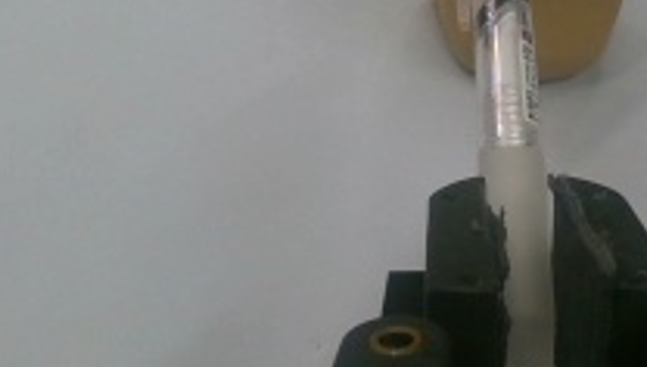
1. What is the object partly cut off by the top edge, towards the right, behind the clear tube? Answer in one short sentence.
It is a tan or brown object with a rounded lower edge, but it isn't clear exactly what it is.
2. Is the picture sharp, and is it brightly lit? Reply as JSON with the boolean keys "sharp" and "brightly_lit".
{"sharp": false, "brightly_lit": false}
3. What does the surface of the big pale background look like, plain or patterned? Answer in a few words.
Plain, with no pattern
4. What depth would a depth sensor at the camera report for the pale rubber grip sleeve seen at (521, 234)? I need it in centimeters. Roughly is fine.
~9 cm
